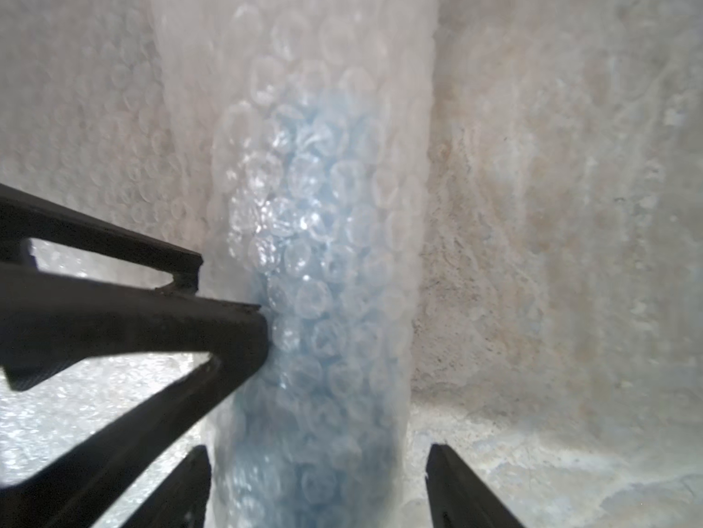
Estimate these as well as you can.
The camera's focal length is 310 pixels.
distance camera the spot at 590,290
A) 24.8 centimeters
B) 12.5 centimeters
B
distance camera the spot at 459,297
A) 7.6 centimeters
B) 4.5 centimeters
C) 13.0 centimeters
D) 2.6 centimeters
C
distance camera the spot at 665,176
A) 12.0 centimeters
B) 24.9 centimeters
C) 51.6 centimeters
A
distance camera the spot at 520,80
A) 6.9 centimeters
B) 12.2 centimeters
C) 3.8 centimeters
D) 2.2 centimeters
B
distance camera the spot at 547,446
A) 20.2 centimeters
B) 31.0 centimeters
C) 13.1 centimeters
C
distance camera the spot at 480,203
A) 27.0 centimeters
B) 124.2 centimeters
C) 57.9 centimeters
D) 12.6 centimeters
D
